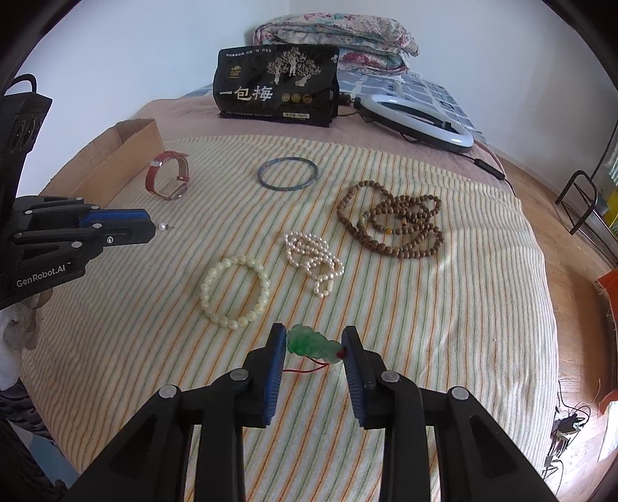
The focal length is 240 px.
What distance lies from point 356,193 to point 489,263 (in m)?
0.17

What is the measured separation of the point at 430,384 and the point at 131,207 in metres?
0.36

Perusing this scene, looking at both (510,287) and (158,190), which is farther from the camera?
(158,190)

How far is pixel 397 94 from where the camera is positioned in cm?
60.2

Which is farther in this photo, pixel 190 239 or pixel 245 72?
pixel 245 72

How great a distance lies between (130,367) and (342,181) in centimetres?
27.8

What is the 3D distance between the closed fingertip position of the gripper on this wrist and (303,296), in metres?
0.05

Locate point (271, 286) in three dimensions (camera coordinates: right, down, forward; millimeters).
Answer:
(-31, 14, 186)

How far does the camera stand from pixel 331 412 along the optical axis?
0.439 feet

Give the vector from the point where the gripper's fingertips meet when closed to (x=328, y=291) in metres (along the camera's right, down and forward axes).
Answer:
(0.013, -0.019, 0.053)

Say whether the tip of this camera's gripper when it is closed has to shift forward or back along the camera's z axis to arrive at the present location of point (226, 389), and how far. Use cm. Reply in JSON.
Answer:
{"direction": "back", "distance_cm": 6.1}

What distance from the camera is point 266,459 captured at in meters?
0.11

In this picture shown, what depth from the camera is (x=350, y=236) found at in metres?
0.21

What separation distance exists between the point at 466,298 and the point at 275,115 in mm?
398

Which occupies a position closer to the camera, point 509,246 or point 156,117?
point 509,246

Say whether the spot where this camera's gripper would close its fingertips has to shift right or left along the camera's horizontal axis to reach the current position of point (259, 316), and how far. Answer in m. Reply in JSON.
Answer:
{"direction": "left", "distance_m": 0.039}

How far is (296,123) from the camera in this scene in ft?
1.18

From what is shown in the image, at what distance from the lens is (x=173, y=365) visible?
0.14m

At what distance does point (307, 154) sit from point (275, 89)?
173mm

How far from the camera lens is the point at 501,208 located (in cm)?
25.0

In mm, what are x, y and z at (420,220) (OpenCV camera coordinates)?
(114, -50, 225)

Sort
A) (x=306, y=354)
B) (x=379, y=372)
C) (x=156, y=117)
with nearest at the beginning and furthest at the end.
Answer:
1. (x=379, y=372)
2. (x=306, y=354)
3. (x=156, y=117)

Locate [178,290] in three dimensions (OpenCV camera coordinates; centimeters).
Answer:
(-11.1, 1.8, 17.8)

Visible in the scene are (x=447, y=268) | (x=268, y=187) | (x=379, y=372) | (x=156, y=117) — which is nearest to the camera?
(x=379, y=372)

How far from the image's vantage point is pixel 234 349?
0.16m

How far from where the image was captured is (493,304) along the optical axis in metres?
0.18

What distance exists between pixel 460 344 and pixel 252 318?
16.7 cm
